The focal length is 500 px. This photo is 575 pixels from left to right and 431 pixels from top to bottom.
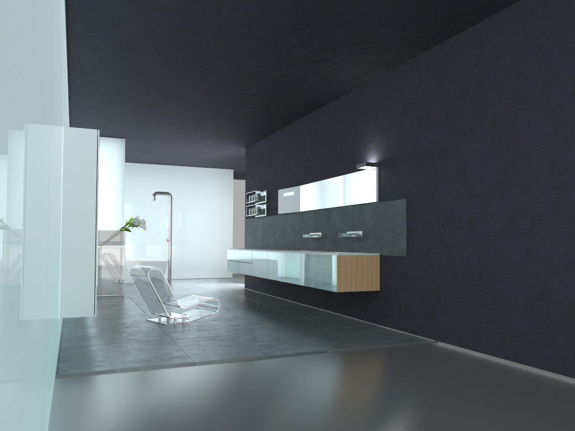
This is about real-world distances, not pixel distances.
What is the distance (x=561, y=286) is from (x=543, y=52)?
2.31 meters

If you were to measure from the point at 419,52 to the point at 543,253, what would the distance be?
127 inches

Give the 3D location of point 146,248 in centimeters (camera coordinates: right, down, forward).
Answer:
(-457, 71, 1612)

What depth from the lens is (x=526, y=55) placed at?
16.8 feet

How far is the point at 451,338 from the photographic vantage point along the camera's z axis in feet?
19.9

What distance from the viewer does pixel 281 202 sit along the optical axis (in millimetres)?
10815

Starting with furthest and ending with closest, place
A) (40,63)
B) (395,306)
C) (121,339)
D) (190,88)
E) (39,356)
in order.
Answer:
(190,88) > (395,306) > (121,339) > (39,356) > (40,63)

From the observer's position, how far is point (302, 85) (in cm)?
807

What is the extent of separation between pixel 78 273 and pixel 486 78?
5.18m

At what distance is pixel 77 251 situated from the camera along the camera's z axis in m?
5.80

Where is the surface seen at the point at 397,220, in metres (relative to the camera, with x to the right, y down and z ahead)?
(1.57, -0.09, 7.07)

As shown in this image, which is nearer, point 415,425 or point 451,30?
point 415,425

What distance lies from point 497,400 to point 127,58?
6136 millimetres

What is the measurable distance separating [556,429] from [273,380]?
7.44 ft

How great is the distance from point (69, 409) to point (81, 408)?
0.27 ft

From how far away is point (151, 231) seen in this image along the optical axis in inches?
637

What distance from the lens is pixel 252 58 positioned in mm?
6900

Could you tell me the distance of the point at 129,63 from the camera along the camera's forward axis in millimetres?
7099

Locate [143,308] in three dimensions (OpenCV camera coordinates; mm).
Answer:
(-2661, 1527, 9197)

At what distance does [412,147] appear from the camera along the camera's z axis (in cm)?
683

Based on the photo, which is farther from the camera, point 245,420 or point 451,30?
point 451,30

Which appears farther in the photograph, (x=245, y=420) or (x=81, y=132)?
(x=81, y=132)

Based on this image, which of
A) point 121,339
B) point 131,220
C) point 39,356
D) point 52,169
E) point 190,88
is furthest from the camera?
point 131,220
